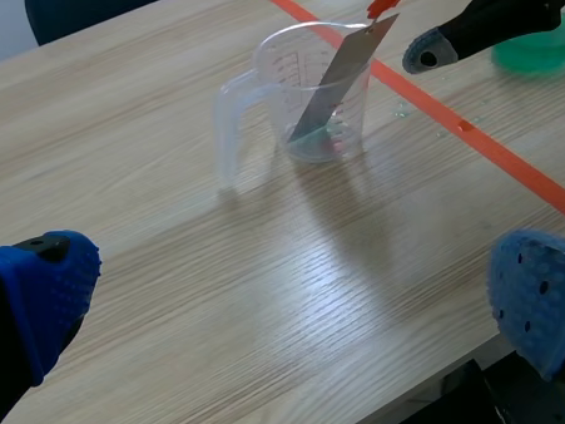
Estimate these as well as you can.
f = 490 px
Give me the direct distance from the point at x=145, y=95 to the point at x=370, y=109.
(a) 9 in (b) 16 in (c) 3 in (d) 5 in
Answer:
a
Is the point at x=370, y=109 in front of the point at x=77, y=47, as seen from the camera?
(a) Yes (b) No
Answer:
a
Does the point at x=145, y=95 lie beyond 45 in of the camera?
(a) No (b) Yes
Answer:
a
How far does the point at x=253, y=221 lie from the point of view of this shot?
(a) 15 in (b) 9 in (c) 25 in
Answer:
a
